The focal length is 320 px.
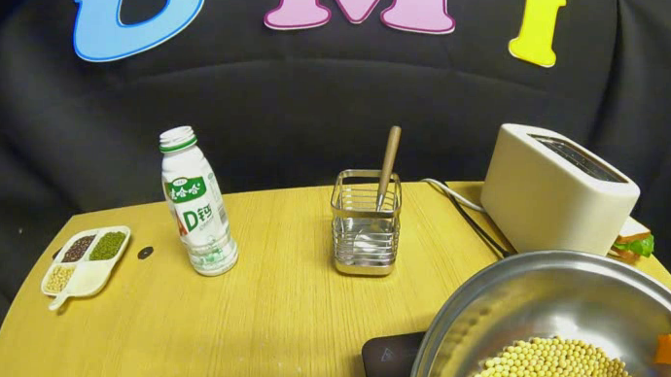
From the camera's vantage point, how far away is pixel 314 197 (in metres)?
0.551

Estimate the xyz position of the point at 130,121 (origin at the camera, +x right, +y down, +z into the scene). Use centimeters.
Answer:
(-42.1, -18.1, 53.5)

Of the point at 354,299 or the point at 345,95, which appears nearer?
the point at 354,299

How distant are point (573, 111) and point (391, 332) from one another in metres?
0.803

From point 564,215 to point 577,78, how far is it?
609mm

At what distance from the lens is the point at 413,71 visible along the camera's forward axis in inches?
23.25

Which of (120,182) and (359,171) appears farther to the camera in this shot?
(120,182)

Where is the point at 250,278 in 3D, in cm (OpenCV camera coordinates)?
(-11.0, 12.4, 36.8)

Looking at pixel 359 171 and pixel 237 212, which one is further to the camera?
pixel 237 212

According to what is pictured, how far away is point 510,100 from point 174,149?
26.42 inches

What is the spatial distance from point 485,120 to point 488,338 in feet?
1.967

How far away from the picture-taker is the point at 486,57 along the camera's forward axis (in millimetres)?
568

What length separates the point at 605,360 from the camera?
154 millimetres

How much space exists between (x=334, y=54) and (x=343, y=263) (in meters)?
0.455

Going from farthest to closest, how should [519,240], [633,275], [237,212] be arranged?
1. [237,212]
2. [519,240]
3. [633,275]

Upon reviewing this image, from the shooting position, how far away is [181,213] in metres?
0.324

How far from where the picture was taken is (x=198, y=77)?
53.8 centimetres

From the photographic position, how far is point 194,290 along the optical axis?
0.352m

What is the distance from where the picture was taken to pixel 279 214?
0.505 metres

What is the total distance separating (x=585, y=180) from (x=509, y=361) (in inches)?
9.14

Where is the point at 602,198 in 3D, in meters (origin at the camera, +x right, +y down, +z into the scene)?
(0.283, -0.006, 0.246)

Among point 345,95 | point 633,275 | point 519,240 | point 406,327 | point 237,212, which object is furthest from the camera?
point 345,95

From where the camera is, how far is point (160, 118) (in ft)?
1.822
